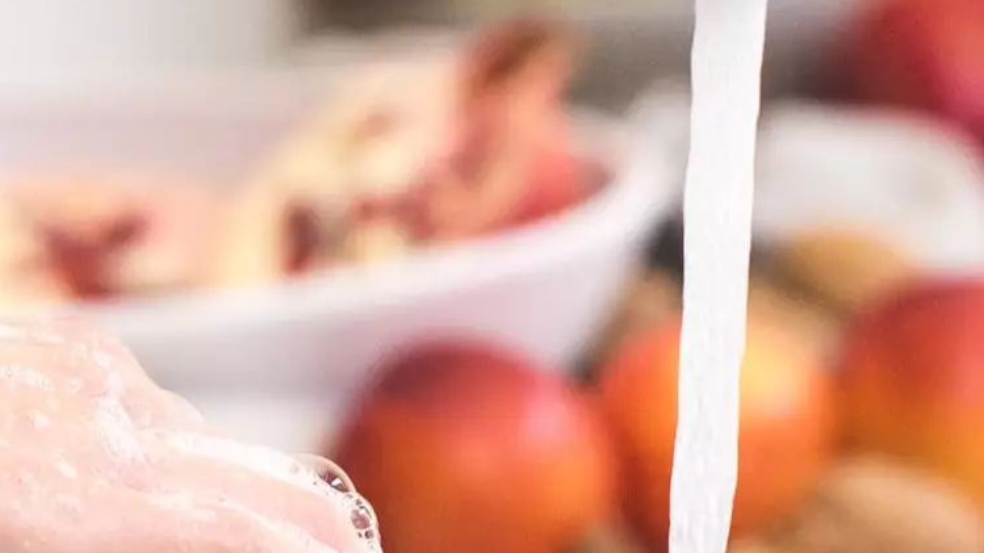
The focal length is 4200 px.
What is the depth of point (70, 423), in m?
0.715
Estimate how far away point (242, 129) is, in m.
1.179
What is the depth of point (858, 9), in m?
1.252
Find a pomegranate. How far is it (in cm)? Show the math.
Pixel: (417, 160)
Opposite edges: (210, 265), (570, 78)
Size in the image = √((570 - 210)² + (265 - 78)²) = 406 px
Physical size ≈ 10.6 cm
Distance = focal length × physical size / size in the image = 4200 × 10.6 / 406 = 109.7 cm
